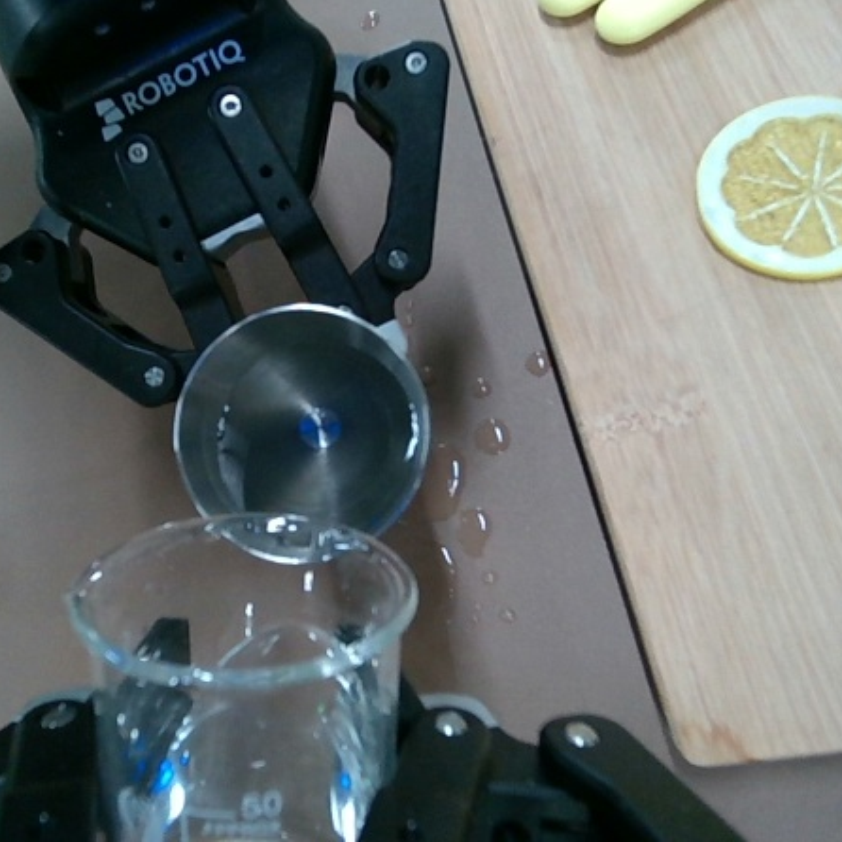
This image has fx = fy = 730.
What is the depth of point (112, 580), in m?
0.14
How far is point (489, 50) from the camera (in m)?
0.27
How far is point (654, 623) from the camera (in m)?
0.20
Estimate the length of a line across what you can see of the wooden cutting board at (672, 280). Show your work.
Real size ≈ 21.9 cm
Edges: (672, 29), (672, 729)
Size in pixels = 729 - 29 = 700 px
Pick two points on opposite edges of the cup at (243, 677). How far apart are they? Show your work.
Real size ≈ 4.5 cm
Edges: (95, 677), (397, 677)
Size in pixels = 397 - 95 = 302 px
